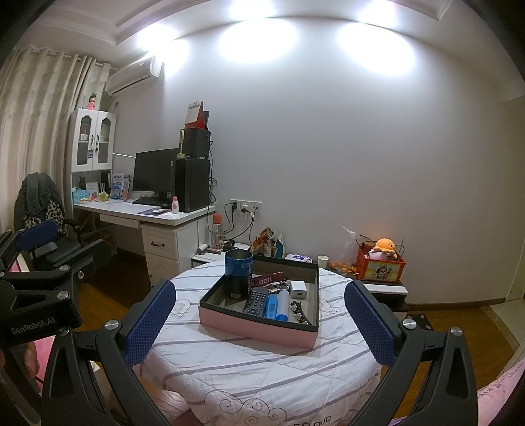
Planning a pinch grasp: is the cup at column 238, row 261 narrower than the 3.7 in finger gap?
yes
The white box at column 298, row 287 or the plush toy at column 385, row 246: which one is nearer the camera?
It looks like the white box is nearer.
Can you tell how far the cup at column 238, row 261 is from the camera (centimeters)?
About 43.4 cm from the camera.
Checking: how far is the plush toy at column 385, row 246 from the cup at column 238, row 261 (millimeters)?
approx 1171 mm
